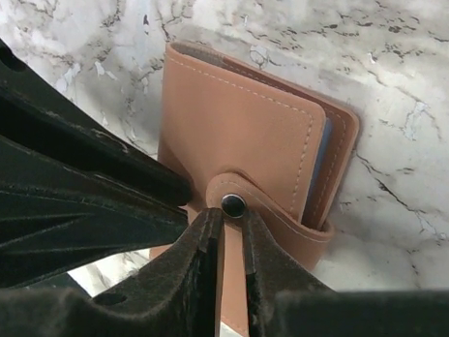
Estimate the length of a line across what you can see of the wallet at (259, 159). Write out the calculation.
Actual size: about 7.3 cm
Edge pixels: (161, 118), (335, 191)
Size in the image = sqrt((335 - 161)^2 + (191 - 118)^2) = 189 px
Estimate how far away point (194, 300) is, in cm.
8.2
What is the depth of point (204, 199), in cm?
16.6
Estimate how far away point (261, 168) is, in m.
0.146
